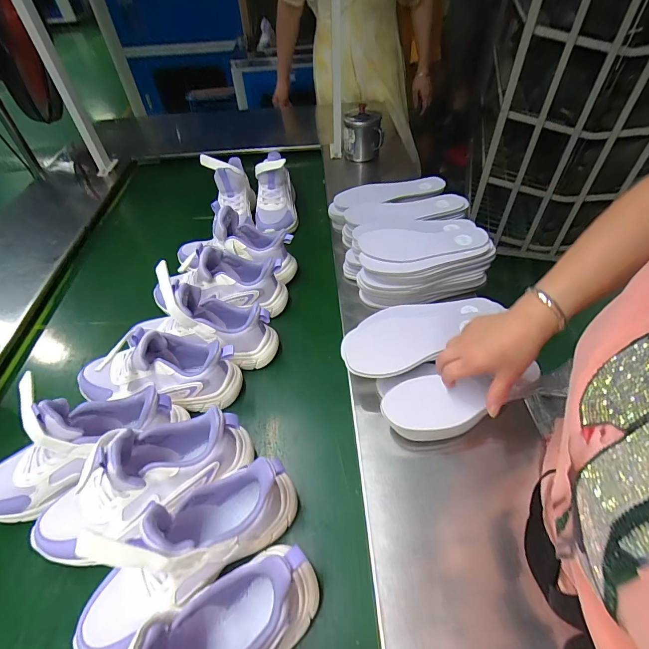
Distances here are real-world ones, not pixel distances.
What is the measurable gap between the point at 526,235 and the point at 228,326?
1493mm

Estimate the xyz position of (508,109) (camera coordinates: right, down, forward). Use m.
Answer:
(0.633, -0.739, 1.252)

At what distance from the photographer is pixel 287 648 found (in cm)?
34.9

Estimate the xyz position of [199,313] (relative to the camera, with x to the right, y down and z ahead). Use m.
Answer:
(-0.203, -0.017, 0.589)

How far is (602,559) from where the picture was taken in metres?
0.186

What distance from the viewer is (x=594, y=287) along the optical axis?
0.361 m

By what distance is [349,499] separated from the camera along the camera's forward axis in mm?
463

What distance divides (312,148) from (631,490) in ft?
3.791

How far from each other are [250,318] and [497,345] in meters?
0.327

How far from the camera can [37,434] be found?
386 millimetres

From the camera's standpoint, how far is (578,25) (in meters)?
1.034

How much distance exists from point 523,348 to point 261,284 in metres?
0.401

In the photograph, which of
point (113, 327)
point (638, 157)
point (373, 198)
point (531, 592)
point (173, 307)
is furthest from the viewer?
point (638, 157)

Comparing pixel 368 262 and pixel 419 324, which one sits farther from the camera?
pixel 368 262

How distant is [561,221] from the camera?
4.948ft

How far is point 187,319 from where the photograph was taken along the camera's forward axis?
522 millimetres

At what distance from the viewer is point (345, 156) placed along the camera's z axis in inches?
40.45

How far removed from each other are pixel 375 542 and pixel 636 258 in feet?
1.267

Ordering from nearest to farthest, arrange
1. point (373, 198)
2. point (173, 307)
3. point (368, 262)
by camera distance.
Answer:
1. point (173, 307)
2. point (368, 262)
3. point (373, 198)

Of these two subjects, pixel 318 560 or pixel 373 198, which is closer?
pixel 318 560

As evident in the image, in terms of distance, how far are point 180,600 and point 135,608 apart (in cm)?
4.0

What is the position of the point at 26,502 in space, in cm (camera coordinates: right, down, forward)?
(-35.1, 21.0, 42.9)

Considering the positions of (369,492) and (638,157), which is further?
(638,157)
